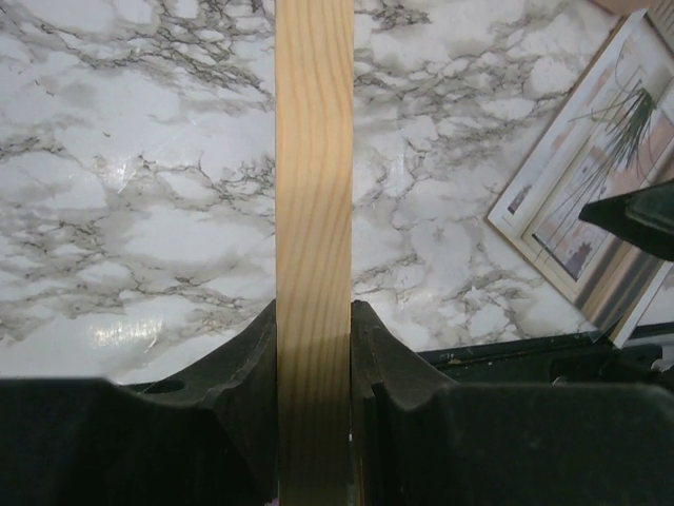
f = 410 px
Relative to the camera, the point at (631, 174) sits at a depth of 56 cm.
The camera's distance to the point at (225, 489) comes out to 7 cm.
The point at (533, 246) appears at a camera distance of 52 cm.
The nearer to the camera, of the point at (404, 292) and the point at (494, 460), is the point at (494, 460).
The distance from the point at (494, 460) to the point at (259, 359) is 7 cm.
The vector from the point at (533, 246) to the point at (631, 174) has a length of 19 cm.
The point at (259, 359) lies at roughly 9 cm from the camera.
